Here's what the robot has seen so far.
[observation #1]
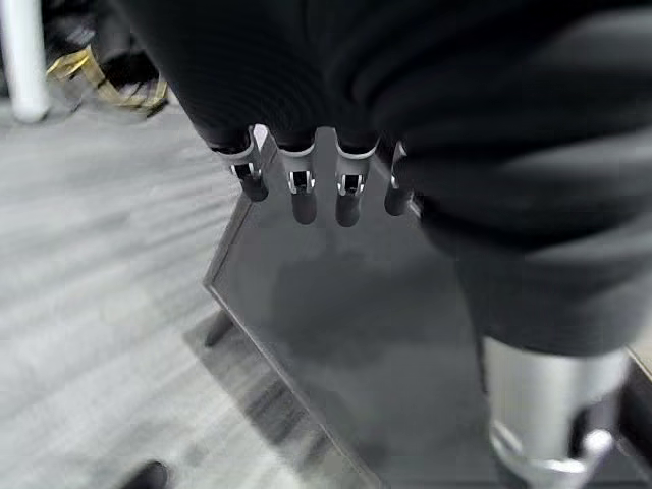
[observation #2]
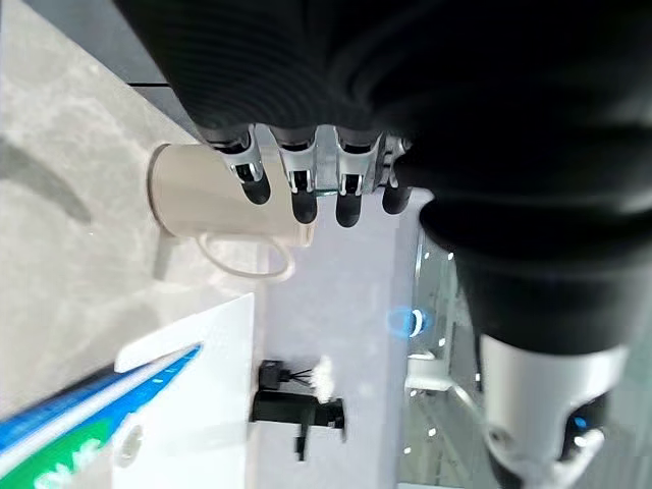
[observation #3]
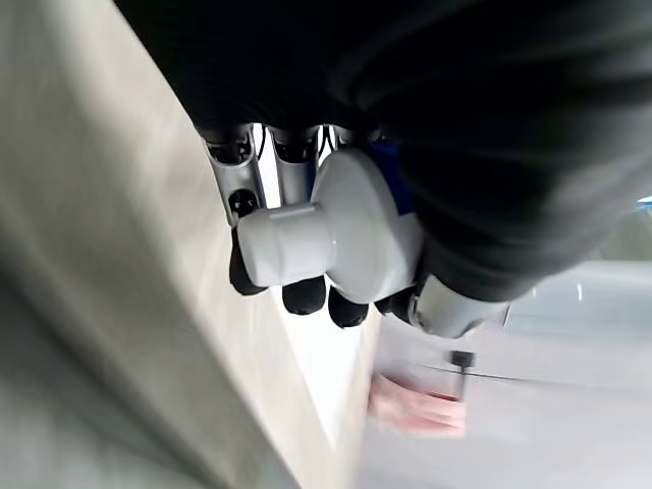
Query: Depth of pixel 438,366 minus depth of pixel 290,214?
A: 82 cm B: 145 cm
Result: A: 82 cm
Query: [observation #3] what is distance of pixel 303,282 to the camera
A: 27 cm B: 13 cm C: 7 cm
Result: B: 13 cm
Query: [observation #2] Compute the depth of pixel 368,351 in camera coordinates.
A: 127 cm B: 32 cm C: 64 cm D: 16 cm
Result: C: 64 cm
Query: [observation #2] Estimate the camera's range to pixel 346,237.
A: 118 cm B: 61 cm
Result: B: 61 cm
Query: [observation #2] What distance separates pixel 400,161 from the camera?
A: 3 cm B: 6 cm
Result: B: 6 cm
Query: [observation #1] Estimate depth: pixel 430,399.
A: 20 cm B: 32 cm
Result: B: 32 cm
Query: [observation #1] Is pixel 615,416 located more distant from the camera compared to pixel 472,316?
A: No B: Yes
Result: B: Yes
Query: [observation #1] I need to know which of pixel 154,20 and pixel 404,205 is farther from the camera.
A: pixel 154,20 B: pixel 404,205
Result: B: pixel 404,205
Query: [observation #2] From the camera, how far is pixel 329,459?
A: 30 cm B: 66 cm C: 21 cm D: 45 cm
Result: B: 66 cm
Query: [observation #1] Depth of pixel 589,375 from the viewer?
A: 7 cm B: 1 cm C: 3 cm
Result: A: 7 cm
